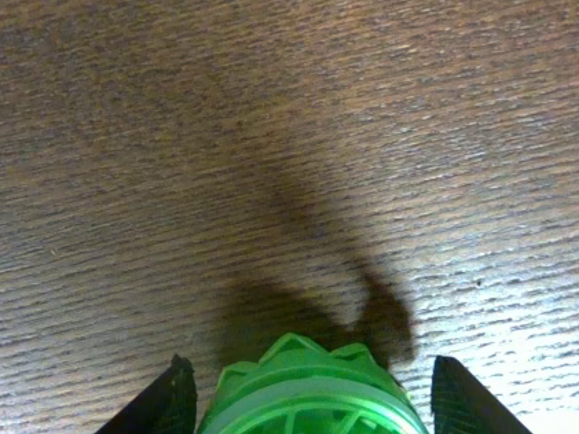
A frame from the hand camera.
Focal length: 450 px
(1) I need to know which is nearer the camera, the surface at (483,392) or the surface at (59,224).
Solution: surface at (483,392)
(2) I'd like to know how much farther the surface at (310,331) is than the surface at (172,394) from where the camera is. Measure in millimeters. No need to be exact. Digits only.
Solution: 24
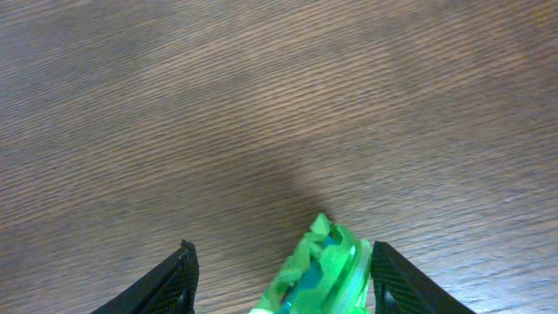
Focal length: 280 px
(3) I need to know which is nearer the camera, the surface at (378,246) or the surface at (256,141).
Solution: surface at (378,246)
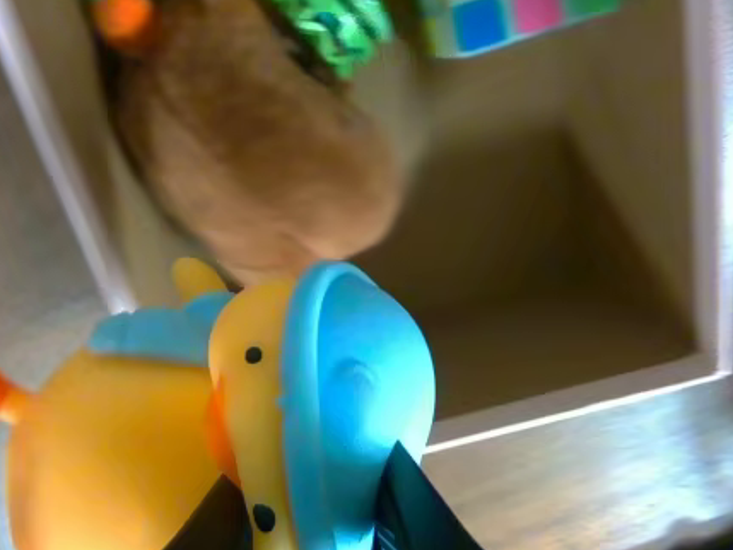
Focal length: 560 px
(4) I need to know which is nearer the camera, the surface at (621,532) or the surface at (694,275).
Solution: surface at (694,275)
